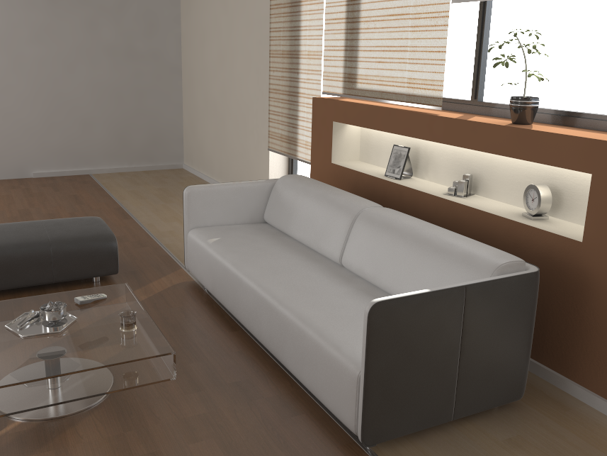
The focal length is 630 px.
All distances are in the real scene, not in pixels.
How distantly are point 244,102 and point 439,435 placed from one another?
175 inches

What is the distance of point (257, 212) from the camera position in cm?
444

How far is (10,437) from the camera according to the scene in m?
2.55

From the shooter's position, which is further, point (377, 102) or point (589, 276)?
point (377, 102)

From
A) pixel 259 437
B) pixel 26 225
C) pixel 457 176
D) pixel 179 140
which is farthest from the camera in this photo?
pixel 179 140

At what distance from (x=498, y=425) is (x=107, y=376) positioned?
1.70 meters

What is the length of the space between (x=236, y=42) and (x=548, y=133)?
13.6 ft

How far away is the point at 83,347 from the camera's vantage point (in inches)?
105

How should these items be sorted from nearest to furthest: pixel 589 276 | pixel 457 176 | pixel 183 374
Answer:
pixel 589 276 < pixel 183 374 < pixel 457 176

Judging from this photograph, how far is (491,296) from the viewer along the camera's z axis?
2587 mm

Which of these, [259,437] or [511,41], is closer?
[259,437]

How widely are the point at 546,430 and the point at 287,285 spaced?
4.44 feet

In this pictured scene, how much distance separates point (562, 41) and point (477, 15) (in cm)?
66

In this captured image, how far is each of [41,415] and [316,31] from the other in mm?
3465

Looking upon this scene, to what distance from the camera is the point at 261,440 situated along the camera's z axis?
2.59 metres

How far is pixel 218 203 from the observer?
428 centimetres

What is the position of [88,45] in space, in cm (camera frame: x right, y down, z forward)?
(-259, -220, 747)

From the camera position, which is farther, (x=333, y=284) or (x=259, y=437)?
(x=333, y=284)

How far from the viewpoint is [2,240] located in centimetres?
395

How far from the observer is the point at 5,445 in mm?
2495

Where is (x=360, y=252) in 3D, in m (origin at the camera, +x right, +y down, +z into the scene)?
(0.31, 0.13, 3.40)

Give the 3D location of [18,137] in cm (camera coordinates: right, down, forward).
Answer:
(-338, -108, 737)

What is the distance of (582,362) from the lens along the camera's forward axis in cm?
295
